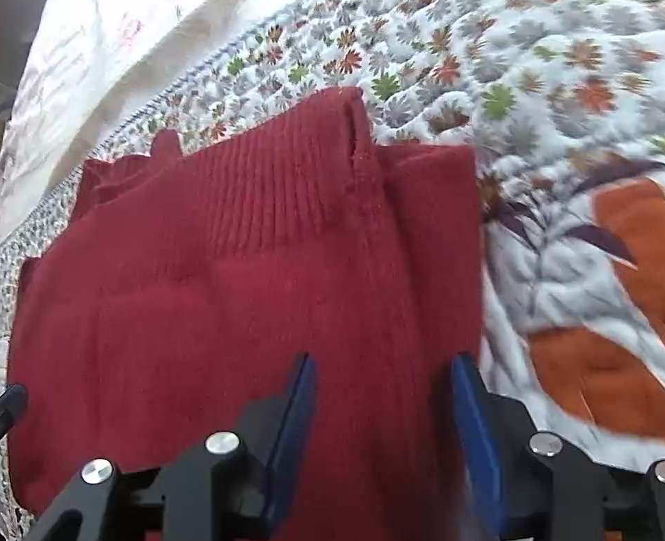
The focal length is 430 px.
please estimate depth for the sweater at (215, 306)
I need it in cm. 18.7 cm from the camera.
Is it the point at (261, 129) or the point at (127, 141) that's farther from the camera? Looks like the point at (127, 141).
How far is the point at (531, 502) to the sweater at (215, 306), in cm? Approximately 15.4 cm.
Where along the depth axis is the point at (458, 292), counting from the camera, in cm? I'd say 13.3 cm.
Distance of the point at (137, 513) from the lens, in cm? It's 7.0 cm away.
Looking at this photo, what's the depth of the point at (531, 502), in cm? It's about 6.4 cm away.
